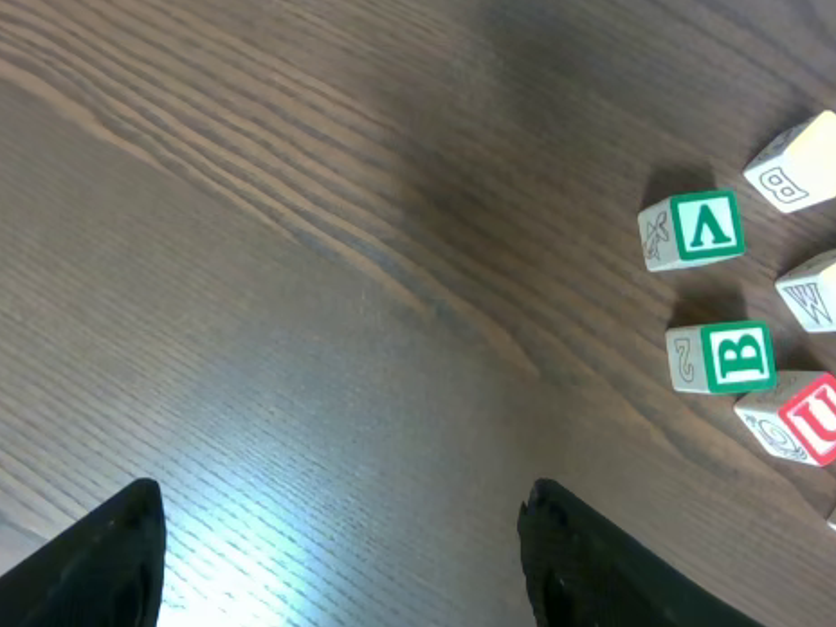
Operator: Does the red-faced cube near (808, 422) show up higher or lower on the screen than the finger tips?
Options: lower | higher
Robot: higher
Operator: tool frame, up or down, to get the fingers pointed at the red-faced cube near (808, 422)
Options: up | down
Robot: down
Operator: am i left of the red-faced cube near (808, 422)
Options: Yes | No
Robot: Yes
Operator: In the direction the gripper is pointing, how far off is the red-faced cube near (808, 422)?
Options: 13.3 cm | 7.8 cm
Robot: 13.3 cm
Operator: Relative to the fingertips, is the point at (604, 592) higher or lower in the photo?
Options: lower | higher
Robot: lower
